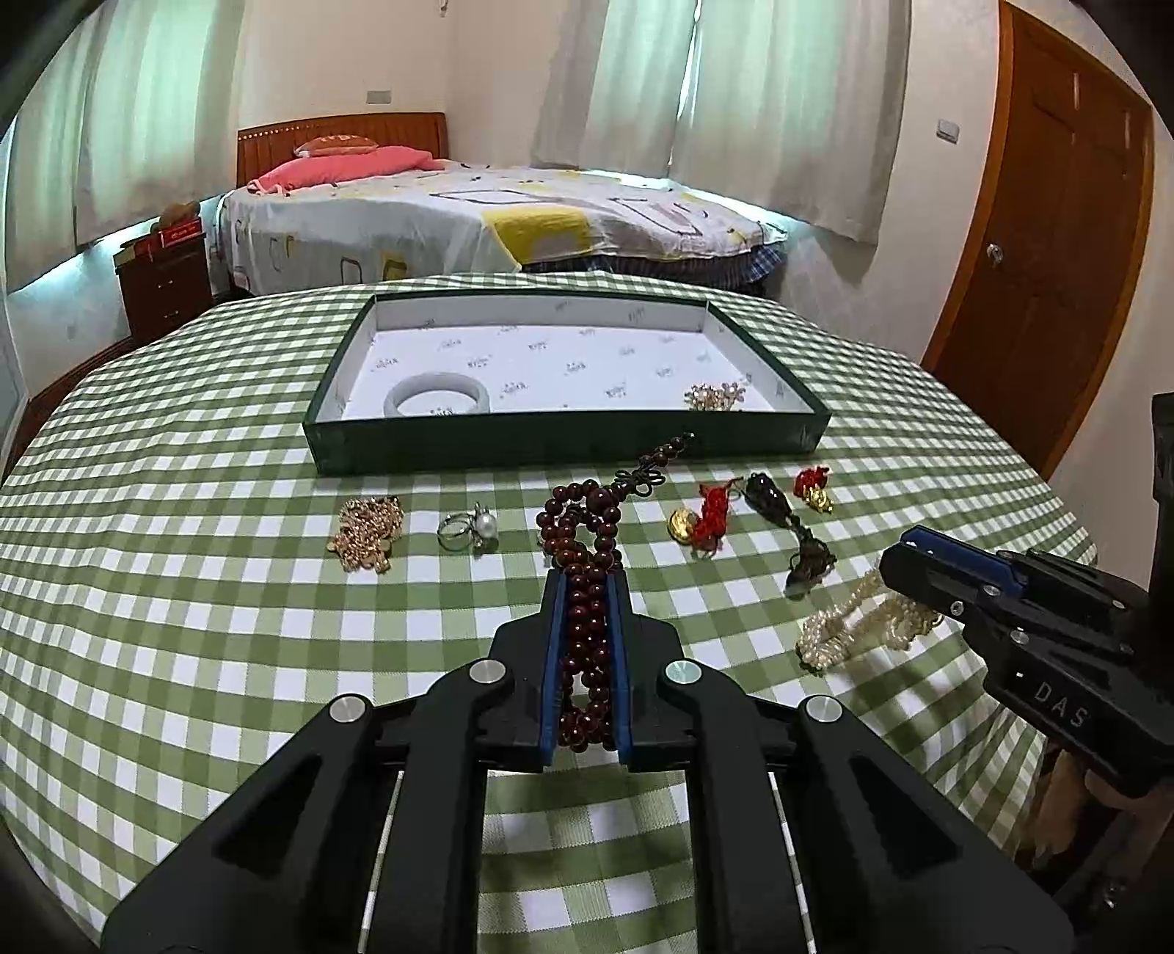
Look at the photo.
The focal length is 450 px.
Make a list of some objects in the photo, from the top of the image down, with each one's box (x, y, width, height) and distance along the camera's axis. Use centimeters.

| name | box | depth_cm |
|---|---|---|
| bed | [216, 113, 570, 182] | 56.9 |
| red pillow | [294, 134, 85, 24] | 150.2 |
| red pillow | [247, 146, 198, 48] | 137.4 |
| white bangle | [384, 372, 106, 46] | 28.6 |
| red cord gold pendant | [794, 466, 39, 47] | 26.1 |
| red cord gold pendant | [690, 478, 48, 74] | 21.7 |
| rose gold jewelry | [327, 497, 77, 77] | 19.9 |
| silver pearl ring | [437, 503, 61, 49] | 19.9 |
| white pearl necklace | [796, 569, 145, 102] | 17.7 |

